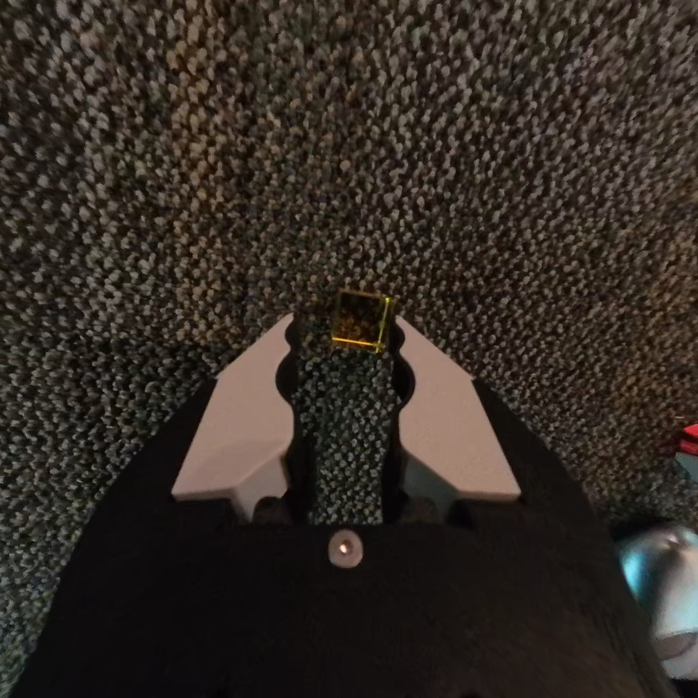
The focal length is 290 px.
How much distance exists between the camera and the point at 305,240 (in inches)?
5.63

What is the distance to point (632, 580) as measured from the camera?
0.637ft

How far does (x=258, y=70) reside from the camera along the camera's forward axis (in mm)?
122

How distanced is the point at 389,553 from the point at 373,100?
164mm

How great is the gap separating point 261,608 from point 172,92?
0.573ft

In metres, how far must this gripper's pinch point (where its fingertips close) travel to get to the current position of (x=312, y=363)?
0.032

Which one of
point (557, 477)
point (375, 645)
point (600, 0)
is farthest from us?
point (600, 0)

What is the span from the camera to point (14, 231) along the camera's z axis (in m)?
0.130

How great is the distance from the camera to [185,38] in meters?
0.117

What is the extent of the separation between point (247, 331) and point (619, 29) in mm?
218

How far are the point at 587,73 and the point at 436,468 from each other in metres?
0.187

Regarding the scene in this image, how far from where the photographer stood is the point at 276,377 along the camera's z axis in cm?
9.4

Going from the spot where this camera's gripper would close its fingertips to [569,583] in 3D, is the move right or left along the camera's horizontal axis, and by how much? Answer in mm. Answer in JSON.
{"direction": "right", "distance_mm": 37}

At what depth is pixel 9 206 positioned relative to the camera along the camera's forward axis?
0.128 m

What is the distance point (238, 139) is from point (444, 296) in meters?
0.122

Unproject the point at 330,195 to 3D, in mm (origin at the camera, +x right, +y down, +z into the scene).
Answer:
(-9, -73, 138)

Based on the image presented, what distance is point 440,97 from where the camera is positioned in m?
0.130

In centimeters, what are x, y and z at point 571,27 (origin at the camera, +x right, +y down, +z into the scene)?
(9.6, -13.9, 12.7)

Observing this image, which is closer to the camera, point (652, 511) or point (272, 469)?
point (272, 469)

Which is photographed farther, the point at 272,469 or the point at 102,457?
the point at 102,457

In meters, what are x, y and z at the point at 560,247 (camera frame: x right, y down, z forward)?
(0.112, -0.054, 0.154)

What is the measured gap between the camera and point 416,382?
0.093 metres

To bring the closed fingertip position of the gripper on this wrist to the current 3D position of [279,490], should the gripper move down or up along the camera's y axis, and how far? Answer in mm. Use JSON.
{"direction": "down", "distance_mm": 49}

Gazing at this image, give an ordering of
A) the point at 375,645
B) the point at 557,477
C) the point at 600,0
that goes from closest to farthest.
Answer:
the point at 375,645 → the point at 557,477 → the point at 600,0

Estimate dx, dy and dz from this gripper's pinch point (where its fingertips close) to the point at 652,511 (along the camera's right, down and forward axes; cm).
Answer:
(22.2, 13.4, 6.2)

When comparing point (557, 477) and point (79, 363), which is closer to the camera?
point (557, 477)

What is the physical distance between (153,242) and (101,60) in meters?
0.068
